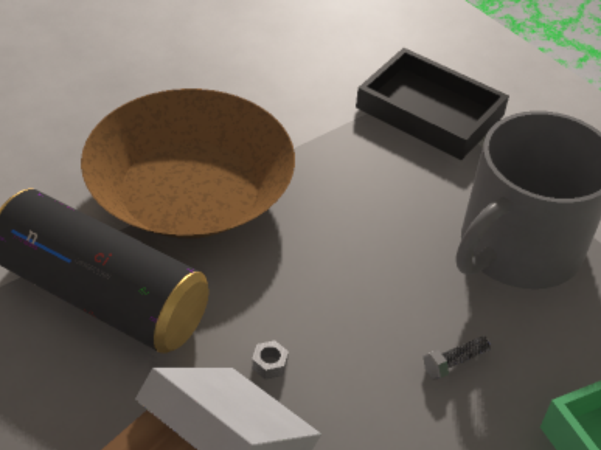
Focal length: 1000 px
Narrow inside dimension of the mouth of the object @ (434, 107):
5cm
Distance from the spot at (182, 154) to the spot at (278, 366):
20cm
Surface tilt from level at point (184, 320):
90 deg
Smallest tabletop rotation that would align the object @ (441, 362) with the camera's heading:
58 deg
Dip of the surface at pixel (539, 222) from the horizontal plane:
90 deg
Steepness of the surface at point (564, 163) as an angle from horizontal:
90 deg
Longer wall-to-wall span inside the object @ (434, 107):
8cm
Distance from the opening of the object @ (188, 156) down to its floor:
3cm
